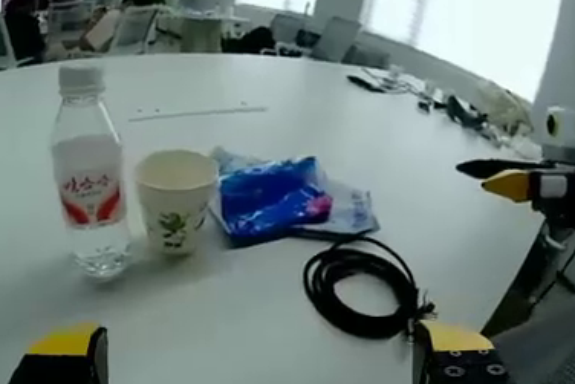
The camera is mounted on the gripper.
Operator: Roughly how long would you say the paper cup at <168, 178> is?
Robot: 0.095 m
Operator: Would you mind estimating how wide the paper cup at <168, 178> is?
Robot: 0.059 m
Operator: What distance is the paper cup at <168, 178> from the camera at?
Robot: 0.291 m
